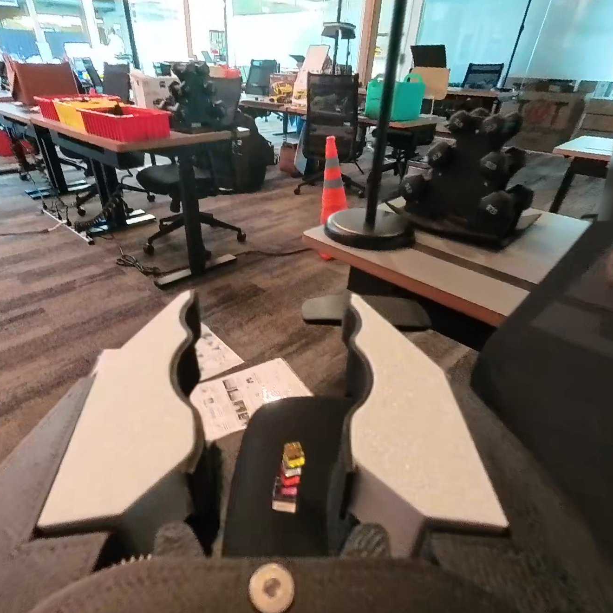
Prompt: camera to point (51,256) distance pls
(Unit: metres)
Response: 2.37 m, roughly.

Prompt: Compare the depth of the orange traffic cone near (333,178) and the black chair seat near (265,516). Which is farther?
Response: The farther one is the orange traffic cone.

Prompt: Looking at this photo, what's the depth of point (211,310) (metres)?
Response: Around 1.96 m.

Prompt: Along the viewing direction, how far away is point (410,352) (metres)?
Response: Somewhere near 0.10 m.

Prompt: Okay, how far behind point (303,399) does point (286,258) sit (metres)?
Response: Roughly 1.71 m.

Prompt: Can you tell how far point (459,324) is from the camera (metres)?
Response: It's roughly 0.88 m from the lens.

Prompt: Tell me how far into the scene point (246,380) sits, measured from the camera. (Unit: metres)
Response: The camera is 1.52 m from point (246,380).

